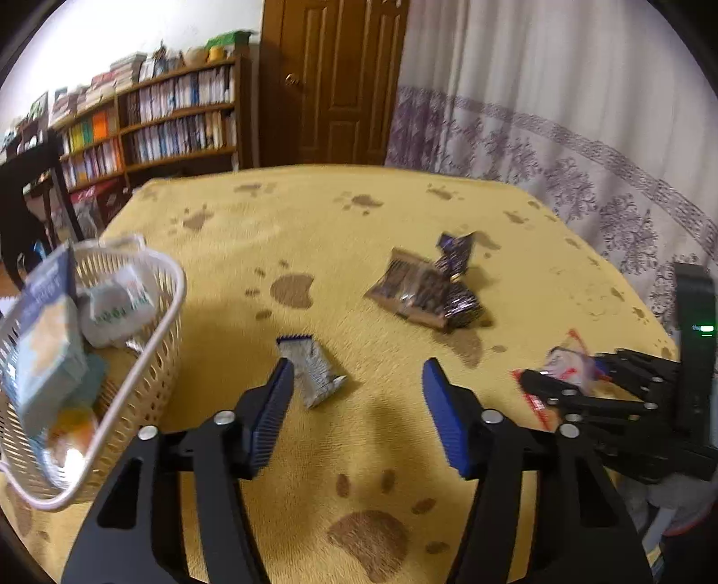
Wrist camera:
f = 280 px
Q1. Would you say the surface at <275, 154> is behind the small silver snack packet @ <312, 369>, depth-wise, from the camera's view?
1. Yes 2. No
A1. 1.

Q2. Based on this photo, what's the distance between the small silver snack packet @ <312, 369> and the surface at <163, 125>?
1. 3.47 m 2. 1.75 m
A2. 2.

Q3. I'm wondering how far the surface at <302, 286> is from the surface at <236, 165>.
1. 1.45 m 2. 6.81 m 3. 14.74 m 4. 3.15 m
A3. 1.

